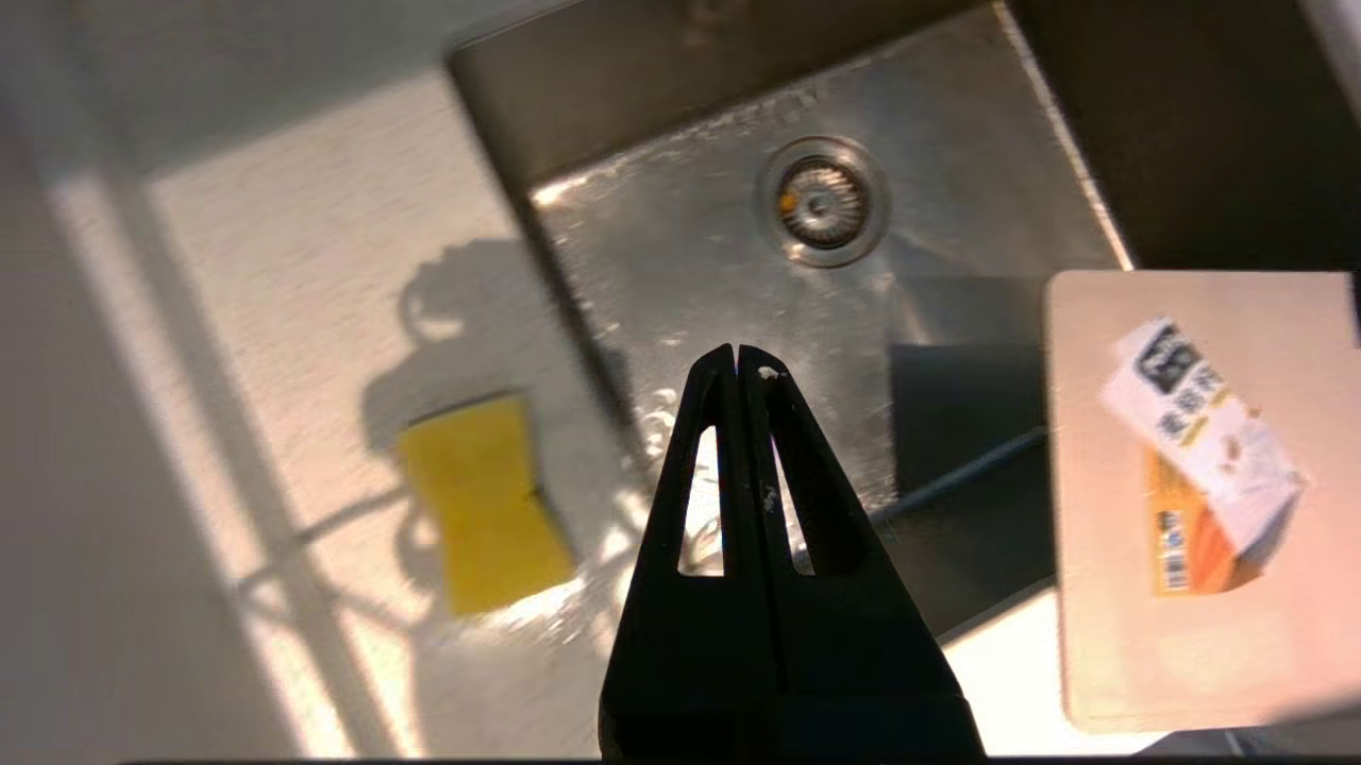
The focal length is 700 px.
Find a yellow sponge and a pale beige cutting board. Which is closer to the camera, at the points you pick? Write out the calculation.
Yellow sponge: pixel (484, 499), depth ≈ 32.2 cm
Pale beige cutting board: pixel (1202, 638), depth ≈ 36.7 cm
Comparison: 32.2 < 36.7
Answer: yellow sponge
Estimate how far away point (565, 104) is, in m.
0.472
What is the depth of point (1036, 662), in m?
0.359
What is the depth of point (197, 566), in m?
0.264
